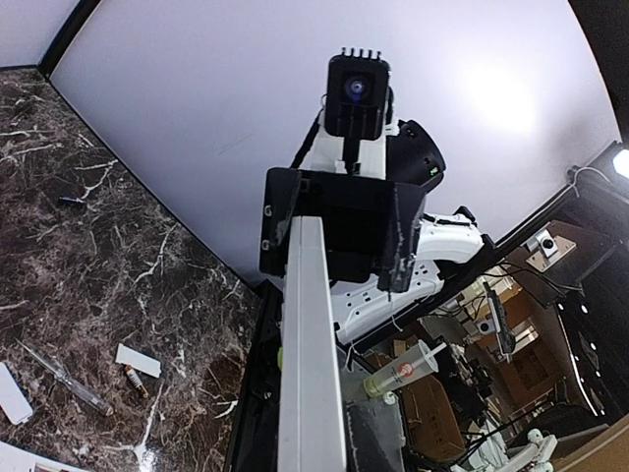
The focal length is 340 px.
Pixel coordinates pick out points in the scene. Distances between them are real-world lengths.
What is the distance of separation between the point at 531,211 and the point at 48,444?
0.923 meters

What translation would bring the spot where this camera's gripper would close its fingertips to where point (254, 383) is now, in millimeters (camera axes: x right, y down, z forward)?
(-85, 178, 405)

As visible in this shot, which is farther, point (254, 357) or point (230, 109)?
point (230, 109)

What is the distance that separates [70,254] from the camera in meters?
0.370

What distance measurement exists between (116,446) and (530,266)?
82.5 cm

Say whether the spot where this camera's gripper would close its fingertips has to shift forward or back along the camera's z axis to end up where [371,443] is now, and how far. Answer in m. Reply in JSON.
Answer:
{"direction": "back", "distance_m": 0.025}

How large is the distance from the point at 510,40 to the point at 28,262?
875mm

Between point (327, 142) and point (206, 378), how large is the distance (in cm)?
38.0

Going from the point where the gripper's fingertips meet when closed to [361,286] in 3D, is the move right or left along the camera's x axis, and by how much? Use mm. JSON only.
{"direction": "right", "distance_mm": 85}

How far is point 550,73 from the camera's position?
20.67 inches

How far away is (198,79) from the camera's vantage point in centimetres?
57.6

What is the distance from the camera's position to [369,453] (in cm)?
6.4

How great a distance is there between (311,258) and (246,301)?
1.765 feet

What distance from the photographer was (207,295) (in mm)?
561

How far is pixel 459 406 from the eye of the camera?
2696mm

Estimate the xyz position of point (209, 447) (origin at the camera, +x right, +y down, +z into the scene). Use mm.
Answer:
(-123, 268, 360)

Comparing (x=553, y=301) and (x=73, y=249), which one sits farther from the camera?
(x=553, y=301)

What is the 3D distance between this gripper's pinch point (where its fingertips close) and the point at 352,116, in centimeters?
15.7

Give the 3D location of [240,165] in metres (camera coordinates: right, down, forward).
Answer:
(-0.129, -0.140, 0.645)

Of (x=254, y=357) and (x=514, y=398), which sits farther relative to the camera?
(x=514, y=398)

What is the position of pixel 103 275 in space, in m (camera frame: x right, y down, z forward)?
(-0.275, 0.052, 0.400)

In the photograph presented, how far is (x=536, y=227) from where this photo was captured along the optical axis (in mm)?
666

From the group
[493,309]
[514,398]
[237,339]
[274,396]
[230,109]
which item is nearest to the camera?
[274,396]

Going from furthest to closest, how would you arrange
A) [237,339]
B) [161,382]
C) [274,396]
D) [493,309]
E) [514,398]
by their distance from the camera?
1. [514,398]
2. [493,309]
3. [237,339]
4. [274,396]
5. [161,382]

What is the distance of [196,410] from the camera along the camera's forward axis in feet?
1.267

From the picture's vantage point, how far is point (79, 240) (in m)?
0.395

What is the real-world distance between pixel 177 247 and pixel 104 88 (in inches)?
15.17
